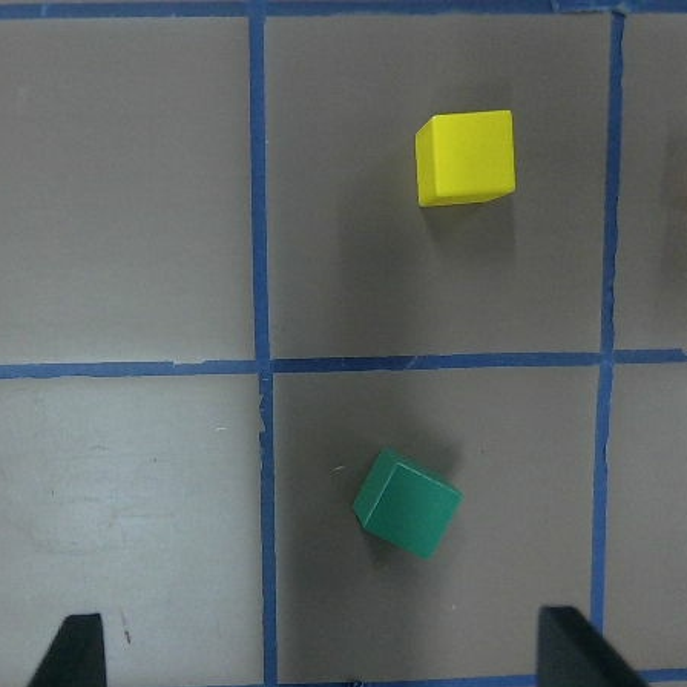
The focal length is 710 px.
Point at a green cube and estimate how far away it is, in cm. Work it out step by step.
Position in the image: (404, 505)
Opposite edges: (365, 483), (447, 525)
Apparent size = sqrt((447 - 365)**2 + (525 - 483)**2) = 92 px
True size ~ 6.0 cm
Depth = focal length * true size / apparent size = 710 * 6.0 / 92 = 46.3 cm
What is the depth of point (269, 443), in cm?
50.1
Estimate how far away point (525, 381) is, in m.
0.501
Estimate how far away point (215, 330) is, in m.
0.492
